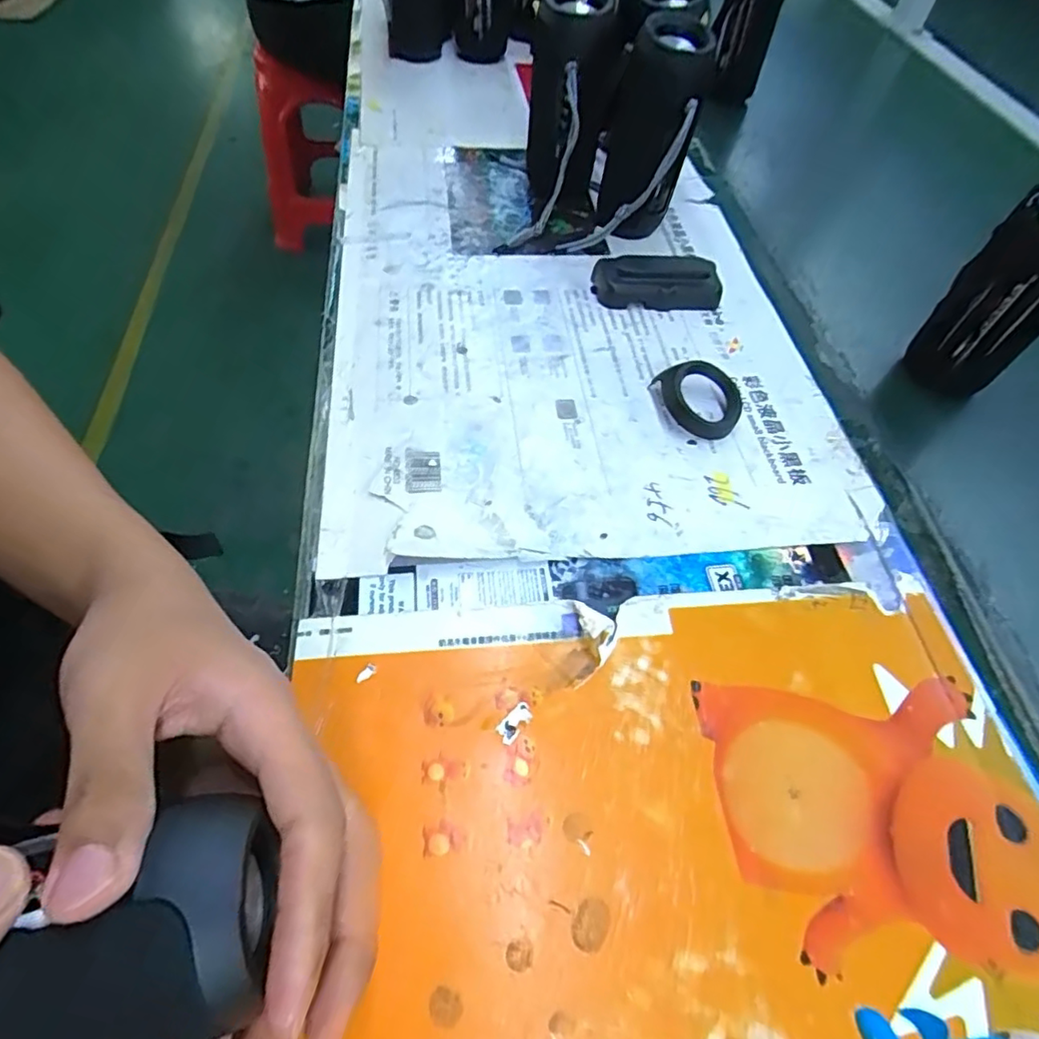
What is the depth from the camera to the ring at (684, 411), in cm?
42.6
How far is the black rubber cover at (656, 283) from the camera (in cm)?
50.2
